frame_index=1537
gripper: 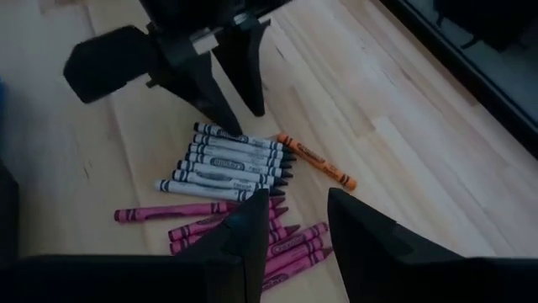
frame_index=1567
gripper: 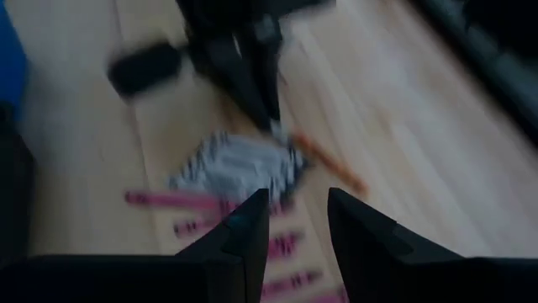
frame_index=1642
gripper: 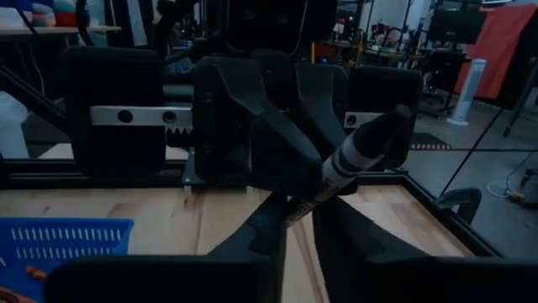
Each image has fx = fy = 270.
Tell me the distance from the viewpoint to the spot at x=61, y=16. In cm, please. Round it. 221
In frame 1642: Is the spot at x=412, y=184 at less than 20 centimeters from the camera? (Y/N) N
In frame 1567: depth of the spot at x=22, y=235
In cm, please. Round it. 17
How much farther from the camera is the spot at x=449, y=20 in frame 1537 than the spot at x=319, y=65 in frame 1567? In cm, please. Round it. 8
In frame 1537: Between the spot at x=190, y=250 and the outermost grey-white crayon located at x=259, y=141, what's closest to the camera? spot at x=190, y=250
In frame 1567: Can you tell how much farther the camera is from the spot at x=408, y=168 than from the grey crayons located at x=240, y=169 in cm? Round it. 4
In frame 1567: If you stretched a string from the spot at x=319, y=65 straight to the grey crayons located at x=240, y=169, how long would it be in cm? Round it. 16
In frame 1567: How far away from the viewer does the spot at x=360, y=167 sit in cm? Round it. 25
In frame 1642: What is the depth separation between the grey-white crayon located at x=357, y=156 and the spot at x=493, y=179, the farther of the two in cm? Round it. 231
